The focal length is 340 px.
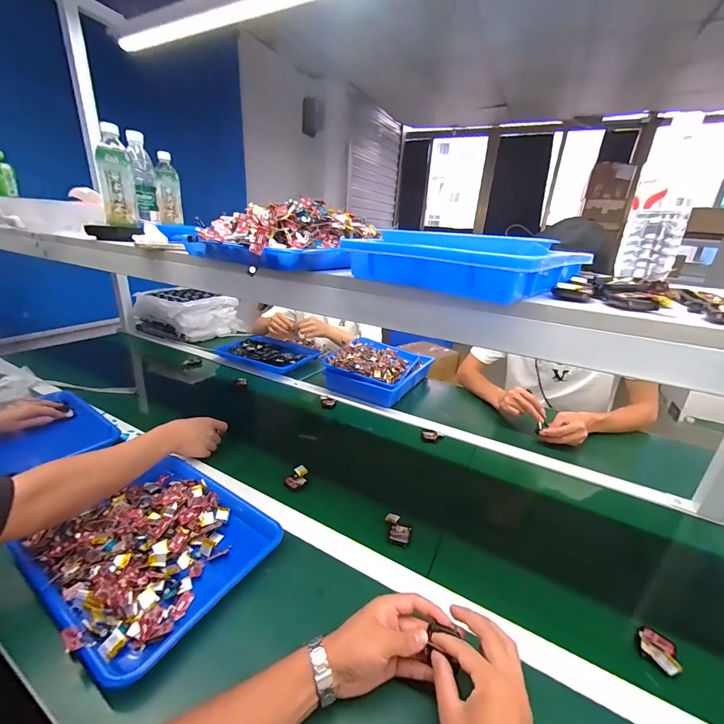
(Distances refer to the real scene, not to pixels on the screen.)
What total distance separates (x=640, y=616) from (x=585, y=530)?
1.068 ft

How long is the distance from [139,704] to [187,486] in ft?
0.963

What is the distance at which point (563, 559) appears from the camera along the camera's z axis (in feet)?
3.547

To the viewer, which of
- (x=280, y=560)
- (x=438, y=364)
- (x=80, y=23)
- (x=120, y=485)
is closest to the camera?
(x=280, y=560)

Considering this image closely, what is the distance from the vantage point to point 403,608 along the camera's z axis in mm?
390

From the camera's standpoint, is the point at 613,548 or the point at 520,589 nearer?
the point at 520,589

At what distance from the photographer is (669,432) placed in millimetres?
2175

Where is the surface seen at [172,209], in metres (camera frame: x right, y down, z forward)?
(-0.510, -0.410, 0.925)

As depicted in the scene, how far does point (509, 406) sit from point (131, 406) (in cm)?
125.7

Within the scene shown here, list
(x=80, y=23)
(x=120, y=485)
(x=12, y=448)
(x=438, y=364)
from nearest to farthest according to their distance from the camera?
(x=120, y=485), (x=12, y=448), (x=80, y=23), (x=438, y=364)

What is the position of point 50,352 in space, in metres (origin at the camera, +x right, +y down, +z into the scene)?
(-1.071, -0.033, 1.181)

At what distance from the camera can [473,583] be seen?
51.5 cm

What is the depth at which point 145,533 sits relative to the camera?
1.640 feet

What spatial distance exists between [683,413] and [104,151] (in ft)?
9.784

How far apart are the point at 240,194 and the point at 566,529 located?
215.6 centimetres

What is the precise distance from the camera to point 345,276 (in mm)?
420

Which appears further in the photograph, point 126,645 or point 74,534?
point 74,534

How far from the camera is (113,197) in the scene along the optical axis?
2.225 ft

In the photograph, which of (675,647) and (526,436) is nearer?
(675,647)

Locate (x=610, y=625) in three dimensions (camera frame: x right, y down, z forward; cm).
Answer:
(32.5, 34.4, 45.0)

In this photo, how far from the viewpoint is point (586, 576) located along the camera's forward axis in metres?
1.044

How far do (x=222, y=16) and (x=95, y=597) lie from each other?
6.411 feet

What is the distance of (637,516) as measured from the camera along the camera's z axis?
99.9cm
